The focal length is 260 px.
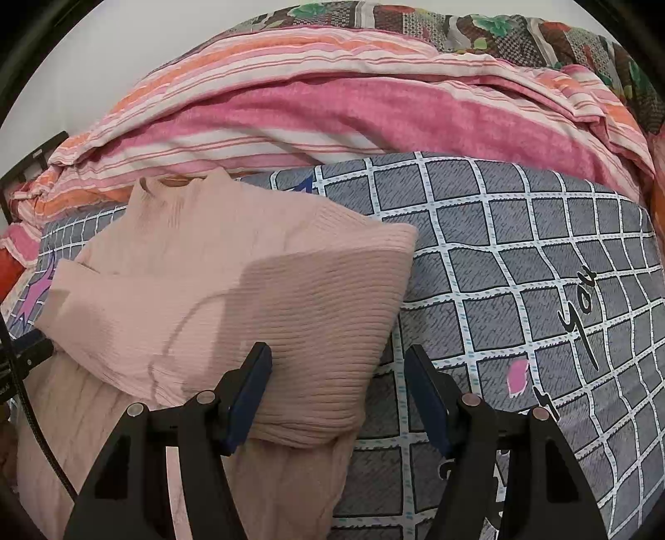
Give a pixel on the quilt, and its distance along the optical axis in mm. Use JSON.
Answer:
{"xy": [332, 111], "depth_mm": 182}

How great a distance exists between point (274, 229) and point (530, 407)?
0.670 ft

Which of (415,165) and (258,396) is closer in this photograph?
(258,396)

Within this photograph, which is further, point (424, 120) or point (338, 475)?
point (424, 120)

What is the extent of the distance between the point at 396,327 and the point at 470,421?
8.0 centimetres

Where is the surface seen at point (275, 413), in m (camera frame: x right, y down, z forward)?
(-0.027, 0.055, 0.097)

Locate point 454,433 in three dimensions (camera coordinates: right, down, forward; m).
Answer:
(0.035, 0.046, 0.062)

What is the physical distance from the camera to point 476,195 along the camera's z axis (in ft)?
0.54

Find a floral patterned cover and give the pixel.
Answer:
(498, 29)

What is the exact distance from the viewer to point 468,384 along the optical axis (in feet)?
0.37

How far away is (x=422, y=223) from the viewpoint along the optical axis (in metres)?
0.17

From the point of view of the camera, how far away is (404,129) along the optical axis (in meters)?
0.18

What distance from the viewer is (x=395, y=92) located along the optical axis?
170 mm

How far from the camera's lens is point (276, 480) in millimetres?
83

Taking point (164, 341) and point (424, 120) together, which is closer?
point (164, 341)

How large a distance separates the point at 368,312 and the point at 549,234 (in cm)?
16.4

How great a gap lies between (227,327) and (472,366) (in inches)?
5.26

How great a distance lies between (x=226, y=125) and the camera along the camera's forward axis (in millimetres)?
201

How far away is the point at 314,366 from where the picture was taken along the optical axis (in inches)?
4.32

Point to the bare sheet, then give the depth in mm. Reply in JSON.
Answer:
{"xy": [519, 249], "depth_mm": 153}
